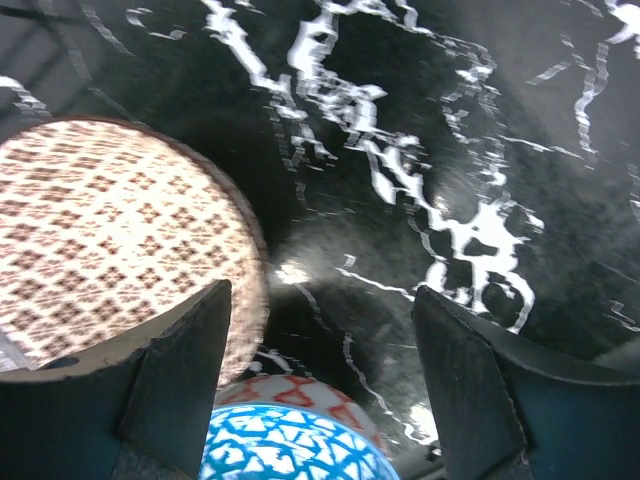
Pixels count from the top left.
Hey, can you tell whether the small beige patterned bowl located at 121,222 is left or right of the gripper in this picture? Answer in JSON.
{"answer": "left"}
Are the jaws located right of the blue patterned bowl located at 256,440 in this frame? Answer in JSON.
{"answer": true}
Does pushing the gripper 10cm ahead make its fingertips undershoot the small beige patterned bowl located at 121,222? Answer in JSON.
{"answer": false}
